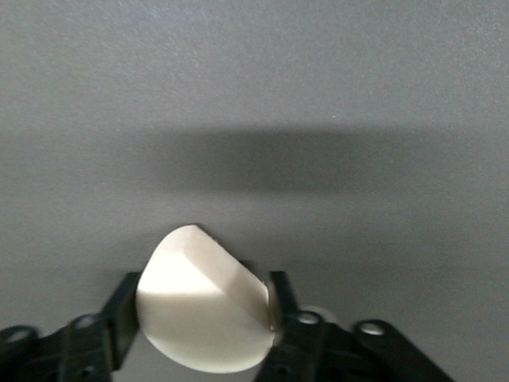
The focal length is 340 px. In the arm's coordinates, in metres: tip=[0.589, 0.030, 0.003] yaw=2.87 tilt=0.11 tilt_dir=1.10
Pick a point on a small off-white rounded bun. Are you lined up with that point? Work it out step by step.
Small off-white rounded bun: pixel (201, 315)
Going straight down, the gripper lands at: (207, 303)
Gap right in the image ≈ 0.000 m
Gap up in the image ≈ 0.011 m (measured in the arm's xy plane; from this camera angle, the point appears below the landing spot)
Image right, in the arm's axes = (cos(yaw), sin(yaw)) = (cos(2.87), sin(2.87)) = (-0.963, 0.268)
Image up, in the arm's axes = (-sin(yaw), cos(yaw)) = (-0.268, -0.963)
Move = gap right × image right + gap up × image up = 0.000 × (-0.963, 0.268) + 0.011 × (-0.268, -0.963) = (-0.003, -0.011) m
New position = tip + move = (0.589, 0.030) + (-0.003, -0.011) = (0.586, 0.019) m
Distance to move = √((-0.003)² + (-0.011)²) = 0.011 m
Lined up (within 0.02 m)? 0.011 < 0.02, so yes
